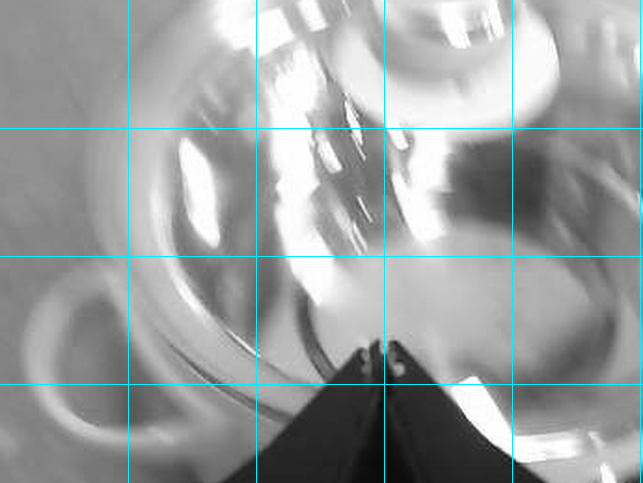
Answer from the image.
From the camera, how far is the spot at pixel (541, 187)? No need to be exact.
roughly 39 centimetres
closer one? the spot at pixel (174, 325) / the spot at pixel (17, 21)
the spot at pixel (174, 325)
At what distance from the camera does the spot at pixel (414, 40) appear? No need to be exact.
roughly 24 centimetres
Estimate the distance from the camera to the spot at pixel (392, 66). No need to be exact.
roughly 25 centimetres
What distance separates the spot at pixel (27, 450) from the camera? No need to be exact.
roughly 39 centimetres
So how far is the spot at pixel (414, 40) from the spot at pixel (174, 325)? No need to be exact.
roughly 11 centimetres
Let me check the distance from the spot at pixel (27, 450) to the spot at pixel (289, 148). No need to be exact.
roughly 18 centimetres
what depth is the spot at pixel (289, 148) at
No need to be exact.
roughly 36 centimetres
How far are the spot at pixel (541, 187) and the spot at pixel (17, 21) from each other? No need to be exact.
roughly 42 centimetres
